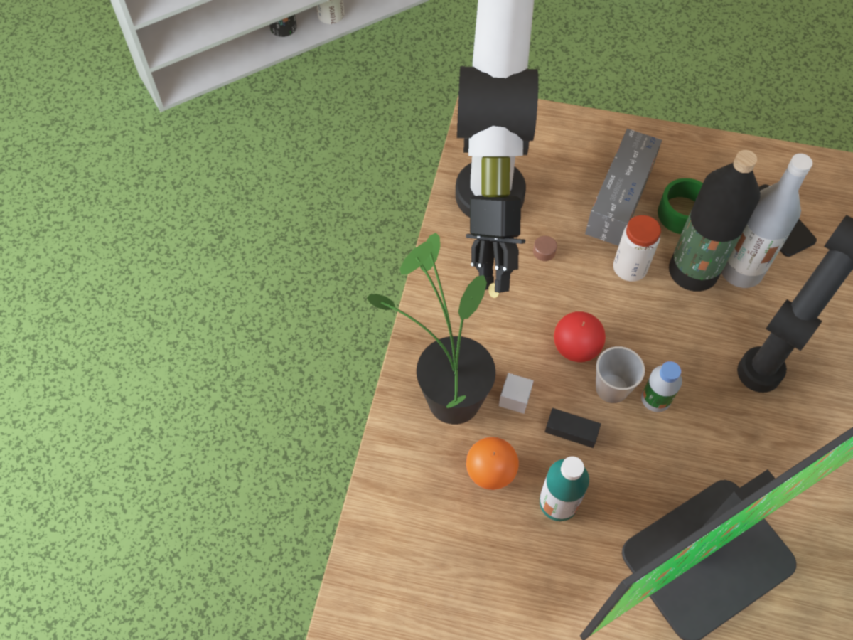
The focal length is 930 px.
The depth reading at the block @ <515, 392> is 5 ft.
